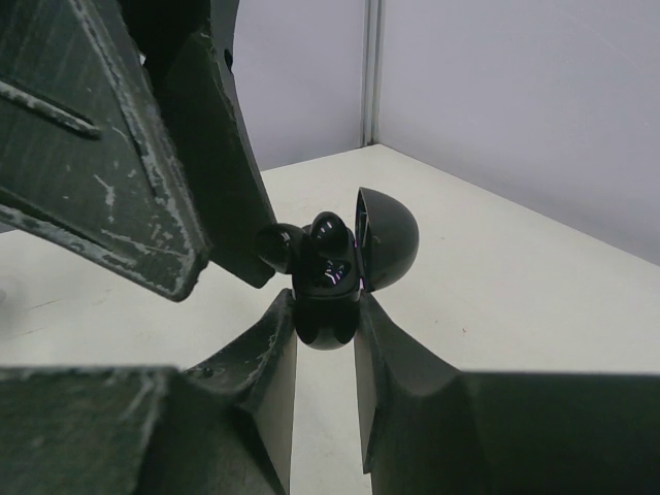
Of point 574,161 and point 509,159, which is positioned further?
point 509,159

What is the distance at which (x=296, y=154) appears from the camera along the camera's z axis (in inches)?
33.72

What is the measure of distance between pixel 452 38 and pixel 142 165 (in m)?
0.721

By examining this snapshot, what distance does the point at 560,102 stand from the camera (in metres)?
0.554

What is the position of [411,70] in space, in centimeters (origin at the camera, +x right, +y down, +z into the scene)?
(15.3, -34.3, 76.2)

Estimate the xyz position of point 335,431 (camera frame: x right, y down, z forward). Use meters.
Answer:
(0.003, 0.139, 0.308)

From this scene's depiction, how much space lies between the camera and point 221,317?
0.414 m

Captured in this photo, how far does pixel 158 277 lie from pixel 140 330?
362 millimetres

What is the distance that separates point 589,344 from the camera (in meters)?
0.384

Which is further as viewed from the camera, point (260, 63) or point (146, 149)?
point (260, 63)

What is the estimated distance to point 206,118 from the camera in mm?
129

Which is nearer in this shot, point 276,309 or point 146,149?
point 146,149

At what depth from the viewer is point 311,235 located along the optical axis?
0.430 ft

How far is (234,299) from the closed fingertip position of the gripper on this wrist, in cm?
30.7

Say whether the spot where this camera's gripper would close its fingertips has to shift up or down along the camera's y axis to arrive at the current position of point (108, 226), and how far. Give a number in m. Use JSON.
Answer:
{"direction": "up", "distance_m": 0.022}

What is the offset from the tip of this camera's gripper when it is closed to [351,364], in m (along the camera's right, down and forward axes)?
(0.019, 0.086, 0.213)

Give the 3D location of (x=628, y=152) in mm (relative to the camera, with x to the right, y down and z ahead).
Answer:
(376, -124, 503)

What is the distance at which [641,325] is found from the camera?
40.6cm

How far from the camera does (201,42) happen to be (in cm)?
12.9

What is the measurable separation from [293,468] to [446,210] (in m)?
0.442

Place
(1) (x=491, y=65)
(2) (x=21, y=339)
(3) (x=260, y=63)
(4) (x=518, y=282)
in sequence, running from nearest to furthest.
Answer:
(2) (x=21, y=339) < (4) (x=518, y=282) < (1) (x=491, y=65) < (3) (x=260, y=63)

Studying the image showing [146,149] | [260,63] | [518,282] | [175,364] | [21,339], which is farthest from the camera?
[260,63]

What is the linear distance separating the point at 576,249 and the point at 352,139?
544mm

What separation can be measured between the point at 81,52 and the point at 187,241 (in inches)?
1.67

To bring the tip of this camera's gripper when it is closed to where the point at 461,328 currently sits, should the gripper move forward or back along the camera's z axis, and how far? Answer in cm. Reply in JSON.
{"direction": "forward", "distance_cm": 25.2}

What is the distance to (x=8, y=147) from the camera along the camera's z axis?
80 millimetres

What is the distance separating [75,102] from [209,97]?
56 mm
